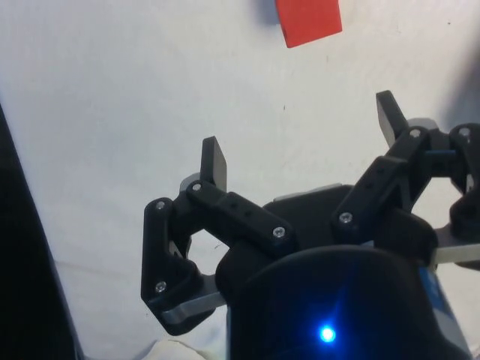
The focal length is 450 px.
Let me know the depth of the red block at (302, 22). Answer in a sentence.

Relative to the camera, the red block at (302, 22) sits at a depth of 38.2 centimeters.

